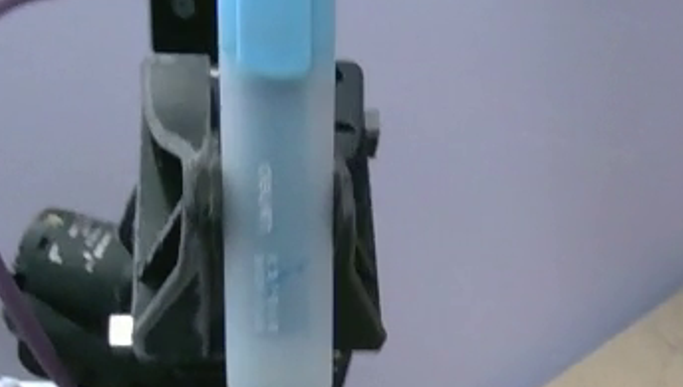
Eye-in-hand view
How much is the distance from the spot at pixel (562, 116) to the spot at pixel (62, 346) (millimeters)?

486

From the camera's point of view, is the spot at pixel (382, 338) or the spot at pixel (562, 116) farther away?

spot at pixel (562, 116)

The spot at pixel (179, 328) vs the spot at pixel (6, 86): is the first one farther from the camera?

no

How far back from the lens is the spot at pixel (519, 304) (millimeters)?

745

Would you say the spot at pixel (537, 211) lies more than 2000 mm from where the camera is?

no

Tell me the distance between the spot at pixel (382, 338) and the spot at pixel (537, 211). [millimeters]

518

